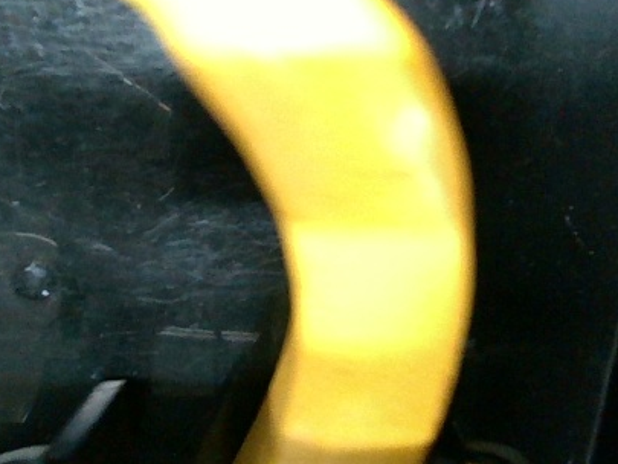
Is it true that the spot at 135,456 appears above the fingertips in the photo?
no
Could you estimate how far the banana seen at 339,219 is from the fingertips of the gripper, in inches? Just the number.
3.4
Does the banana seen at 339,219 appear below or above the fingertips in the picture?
above
